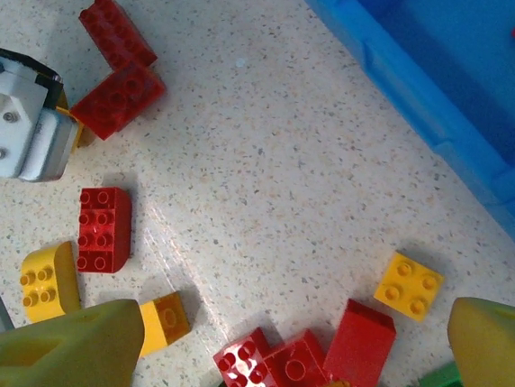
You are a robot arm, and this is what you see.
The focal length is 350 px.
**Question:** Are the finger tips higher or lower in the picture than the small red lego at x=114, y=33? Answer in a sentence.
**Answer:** In the picture, the finger tips appear lower than the small red lego at x=114, y=33.

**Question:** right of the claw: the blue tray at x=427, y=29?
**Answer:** Yes.

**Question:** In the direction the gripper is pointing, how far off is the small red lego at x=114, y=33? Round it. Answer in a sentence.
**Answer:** The forward distance from the fingertips along the approach axis to the small red lego at x=114, y=33 is 9 inches.

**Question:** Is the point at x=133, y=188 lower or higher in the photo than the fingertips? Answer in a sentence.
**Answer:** In the photo, the point at x=133, y=188 appears higher than the fingertips.

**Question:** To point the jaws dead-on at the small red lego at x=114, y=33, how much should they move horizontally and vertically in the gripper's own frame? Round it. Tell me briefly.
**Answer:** Go 5 inches left and 2 inches up.

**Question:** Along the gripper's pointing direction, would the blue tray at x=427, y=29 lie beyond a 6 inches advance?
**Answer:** Yes.

